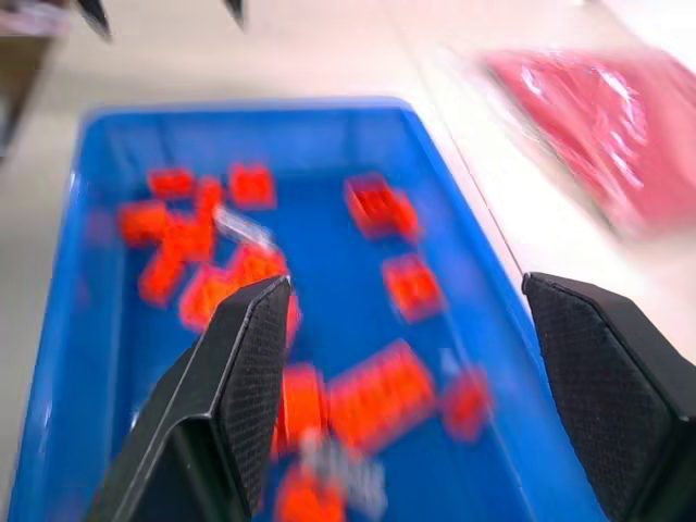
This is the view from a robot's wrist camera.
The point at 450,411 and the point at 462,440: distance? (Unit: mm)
16mm

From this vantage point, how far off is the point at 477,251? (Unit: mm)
236mm

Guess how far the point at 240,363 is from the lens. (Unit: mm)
67mm

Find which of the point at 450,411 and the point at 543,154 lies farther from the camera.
the point at 543,154

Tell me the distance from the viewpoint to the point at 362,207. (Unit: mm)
309mm

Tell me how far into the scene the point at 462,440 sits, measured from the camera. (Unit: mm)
222mm

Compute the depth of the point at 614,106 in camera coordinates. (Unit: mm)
458mm

